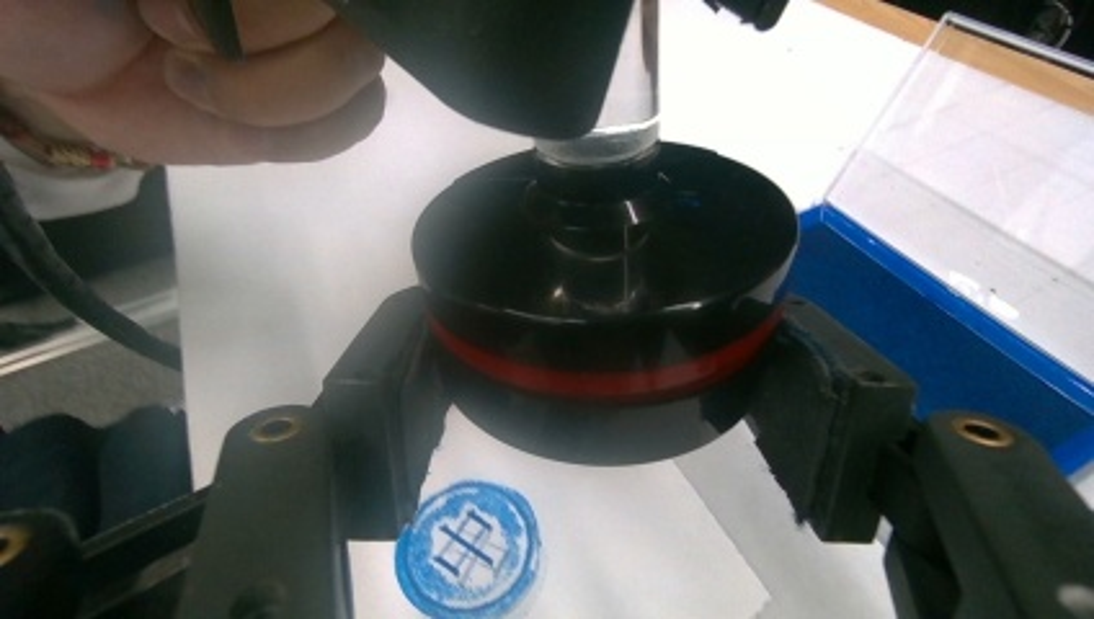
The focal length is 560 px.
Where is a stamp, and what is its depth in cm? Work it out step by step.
Location: (468, 545)
Edge pixels: (398, 546), (538, 553)
Span in the image = sqrt((538 - 398)^2 + (553 - 546)^2) = 140 px
Physical span ≈ 4.3 cm
Distance = focal length * physical span / span in the image = 560 * 4.3 / 140 = 17.2 cm
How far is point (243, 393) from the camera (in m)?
0.214
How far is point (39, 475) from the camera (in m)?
0.231
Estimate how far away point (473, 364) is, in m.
0.081
